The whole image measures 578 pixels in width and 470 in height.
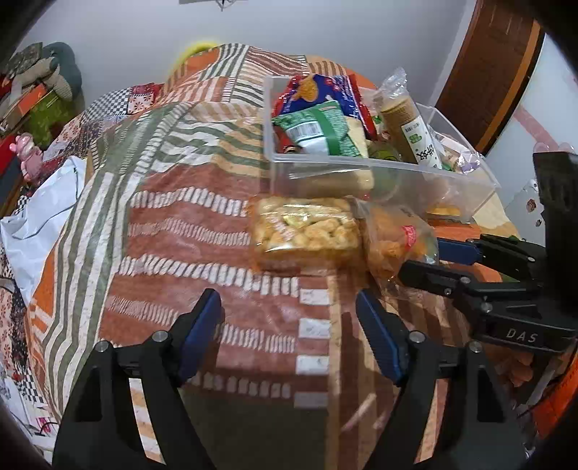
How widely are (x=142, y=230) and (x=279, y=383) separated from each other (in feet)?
0.55

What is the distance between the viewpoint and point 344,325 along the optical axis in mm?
136

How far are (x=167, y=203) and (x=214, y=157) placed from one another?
6.5 centimetres

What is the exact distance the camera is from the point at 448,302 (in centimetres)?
14.8

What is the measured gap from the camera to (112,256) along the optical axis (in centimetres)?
16.6

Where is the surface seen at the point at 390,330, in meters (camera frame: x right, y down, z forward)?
(0.040, 0.038, 0.075)

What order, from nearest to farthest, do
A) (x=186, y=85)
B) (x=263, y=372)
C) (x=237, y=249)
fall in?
1. (x=263, y=372)
2. (x=237, y=249)
3. (x=186, y=85)

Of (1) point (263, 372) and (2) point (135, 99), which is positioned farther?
(2) point (135, 99)

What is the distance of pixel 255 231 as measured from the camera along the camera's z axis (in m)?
0.14

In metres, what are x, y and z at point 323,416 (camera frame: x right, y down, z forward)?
(0.020, 0.110, 0.098)

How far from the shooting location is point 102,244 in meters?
0.17

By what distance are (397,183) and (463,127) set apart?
2.10 m

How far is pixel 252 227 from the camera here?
0.15 meters

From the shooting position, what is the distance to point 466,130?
132.4 centimetres

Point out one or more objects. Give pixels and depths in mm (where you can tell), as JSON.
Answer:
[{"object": "pink toy", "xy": [26, 155]}, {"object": "bin", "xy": [325, 159], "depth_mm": 132}, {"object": "white plastic bag", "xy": [39, 216]}, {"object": "brown door", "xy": [495, 72]}, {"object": "patterned tablecloth", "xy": [202, 231], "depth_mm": 170}]

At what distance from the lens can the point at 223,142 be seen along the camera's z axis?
0.22 metres

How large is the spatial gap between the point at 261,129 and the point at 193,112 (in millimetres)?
101
